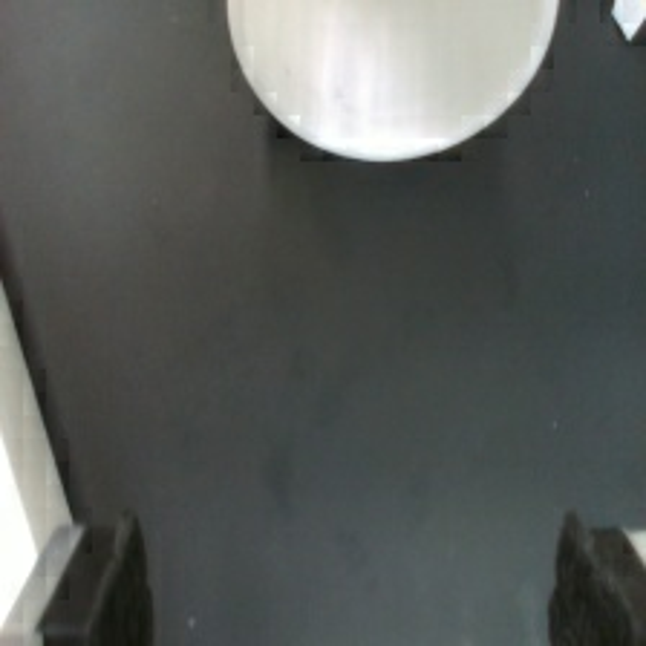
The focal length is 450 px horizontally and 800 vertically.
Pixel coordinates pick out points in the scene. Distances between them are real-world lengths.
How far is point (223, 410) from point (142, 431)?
2.7cm

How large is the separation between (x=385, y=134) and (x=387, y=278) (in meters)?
0.03

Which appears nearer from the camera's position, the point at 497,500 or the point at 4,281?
the point at 4,281

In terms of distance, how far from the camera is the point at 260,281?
16.5 centimetres

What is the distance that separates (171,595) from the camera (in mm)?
155

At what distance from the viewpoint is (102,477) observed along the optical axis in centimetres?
15.2

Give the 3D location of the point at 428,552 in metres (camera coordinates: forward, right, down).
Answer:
(0.178, 0.039, 0.051)

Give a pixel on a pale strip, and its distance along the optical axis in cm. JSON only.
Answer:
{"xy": [15, 434], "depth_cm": 13.7}

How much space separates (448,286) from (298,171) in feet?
0.21

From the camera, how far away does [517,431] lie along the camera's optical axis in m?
0.19

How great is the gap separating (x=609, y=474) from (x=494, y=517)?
0.06 meters

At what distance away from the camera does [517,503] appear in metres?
0.19

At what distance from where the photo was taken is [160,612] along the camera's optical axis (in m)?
0.15

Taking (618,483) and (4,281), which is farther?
(618,483)

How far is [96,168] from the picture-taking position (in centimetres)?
15.4

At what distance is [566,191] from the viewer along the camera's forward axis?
0.647ft

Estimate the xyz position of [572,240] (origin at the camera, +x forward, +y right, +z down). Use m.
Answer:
(0.197, 0.106, -0.019)

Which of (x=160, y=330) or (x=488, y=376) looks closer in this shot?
(x=160, y=330)
